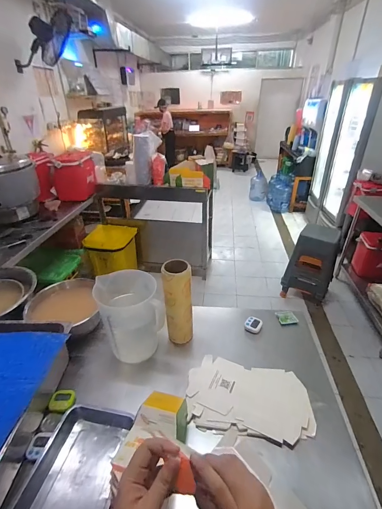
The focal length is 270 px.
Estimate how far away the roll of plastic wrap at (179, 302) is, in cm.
92.5
